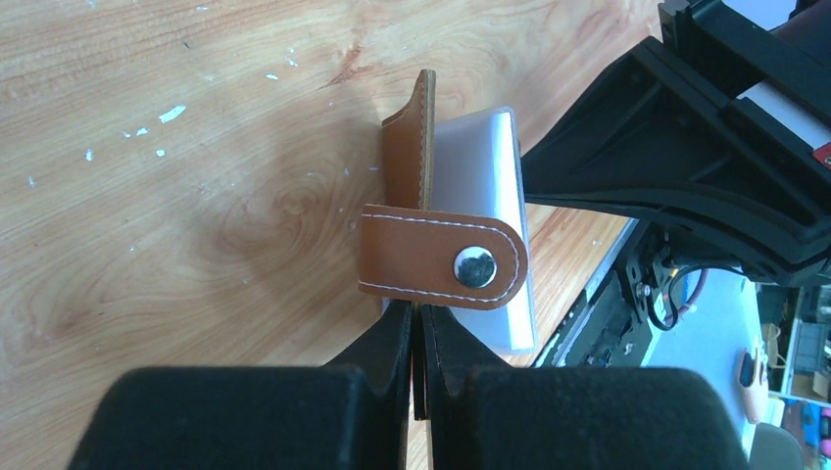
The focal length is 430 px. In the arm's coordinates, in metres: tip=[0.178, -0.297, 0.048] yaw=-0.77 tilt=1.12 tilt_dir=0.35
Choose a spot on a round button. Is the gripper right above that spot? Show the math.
Round button: at (474, 266)
Where the gripper would land: (355, 286)
Gap right in the image ~ -0.027 m, ignoring height (the point only appears right of the landing spot because of the viewpoint)
Gap up in the image ~ 0.008 m
Image right, in the arm's axes = (cos(yaw), sin(yaw)) = (cos(-0.77), sin(-0.77)) = (0.718, -0.696)
Image up, in the arm's axes = (-sin(yaw), cos(yaw)) = (0.696, 0.718)
Move = gap right * image right + gap up * image up = -0.027 * (0.718, -0.696) + 0.008 * (0.696, 0.718) = (-0.014, 0.025) m
Target = tip + move = (0.178, -0.297) + (-0.014, 0.025) = (0.164, -0.272) m
Length of the move = sqrt((-0.014)**2 + 0.025**2) = 0.029 m
Lined up (within 0.02 m)? 0.029 >= 0.02, so no
